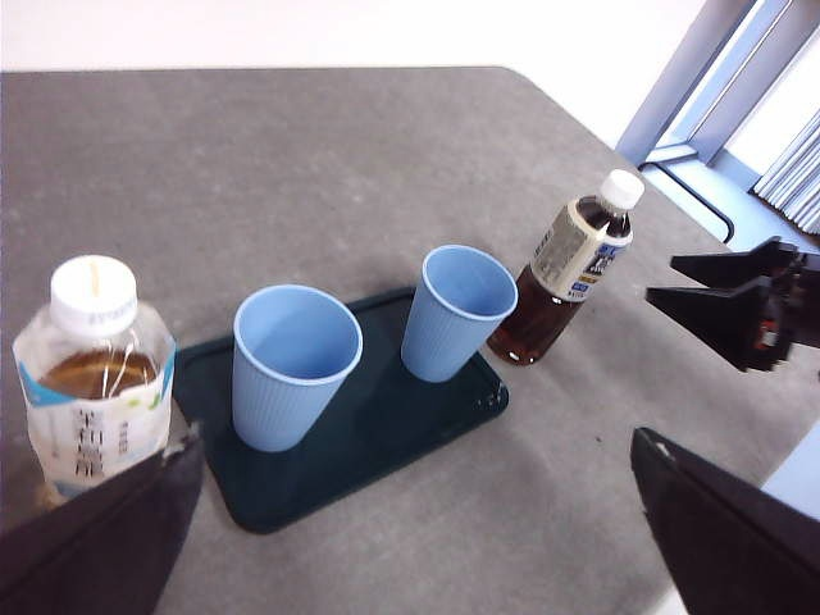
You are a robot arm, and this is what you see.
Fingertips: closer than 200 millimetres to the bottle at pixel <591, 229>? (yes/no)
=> no
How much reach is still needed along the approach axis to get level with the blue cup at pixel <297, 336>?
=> 287 millimetres or so.
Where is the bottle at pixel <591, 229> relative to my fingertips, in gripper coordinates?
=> Measured from the fingertips in the gripper frame, the bottle at pixel <591, 229> lies 135 millimetres to the right, 32 millimetres down and 348 millimetres forward.
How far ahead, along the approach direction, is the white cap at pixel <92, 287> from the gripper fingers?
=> 115 millimetres more.
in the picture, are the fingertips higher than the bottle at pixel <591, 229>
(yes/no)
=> No.
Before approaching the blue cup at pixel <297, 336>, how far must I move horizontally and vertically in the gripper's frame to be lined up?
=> Move the gripper 90 millimetres to the left and 97 millimetres down.
